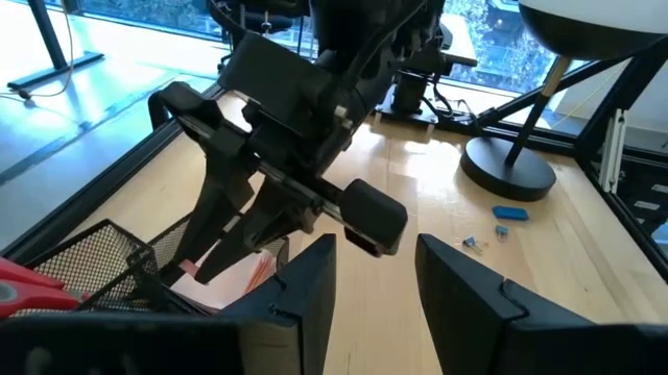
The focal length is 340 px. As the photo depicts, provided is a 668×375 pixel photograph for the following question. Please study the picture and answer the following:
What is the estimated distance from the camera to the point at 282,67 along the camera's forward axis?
167mm

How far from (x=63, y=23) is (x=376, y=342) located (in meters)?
3.678

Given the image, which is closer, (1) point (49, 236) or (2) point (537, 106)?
(1) point (49, 236)

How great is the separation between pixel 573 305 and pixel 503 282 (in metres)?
0.399

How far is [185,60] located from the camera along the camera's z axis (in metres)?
2.861

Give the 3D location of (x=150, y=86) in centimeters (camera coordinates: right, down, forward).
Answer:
(-134.3, -75.2, 241.4)

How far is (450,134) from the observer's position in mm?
663

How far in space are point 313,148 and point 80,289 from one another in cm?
21.4

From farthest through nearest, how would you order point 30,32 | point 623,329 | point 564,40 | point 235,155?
point 30,32, point 564,40, point 235,155, point 623,329

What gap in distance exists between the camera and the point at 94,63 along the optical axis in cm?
259.4

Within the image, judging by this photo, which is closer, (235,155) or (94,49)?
(235,155)

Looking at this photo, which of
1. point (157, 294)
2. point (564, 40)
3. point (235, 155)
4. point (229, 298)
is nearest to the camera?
point (235, 155)

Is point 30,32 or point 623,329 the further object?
point 30,32

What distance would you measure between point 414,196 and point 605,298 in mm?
255

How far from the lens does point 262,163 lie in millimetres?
210

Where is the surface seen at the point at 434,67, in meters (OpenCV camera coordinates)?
(0.174, -0.222, 0.601)

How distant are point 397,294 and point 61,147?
210.0 cm

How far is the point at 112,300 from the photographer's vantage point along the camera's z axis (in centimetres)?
22.8

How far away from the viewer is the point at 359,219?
0.628 ft

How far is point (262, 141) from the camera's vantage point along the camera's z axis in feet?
0.661

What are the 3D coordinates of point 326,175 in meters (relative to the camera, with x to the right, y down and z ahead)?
(-0.016, -0.023, 0.499)

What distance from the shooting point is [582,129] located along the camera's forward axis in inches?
26.23

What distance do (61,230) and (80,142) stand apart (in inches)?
74.10
